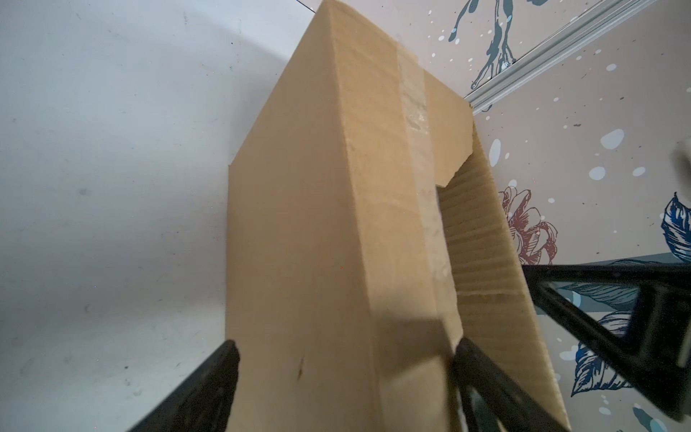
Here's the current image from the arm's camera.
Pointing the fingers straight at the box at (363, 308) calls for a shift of 7 mm right and 28 mm up.
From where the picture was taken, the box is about 76 mm away.
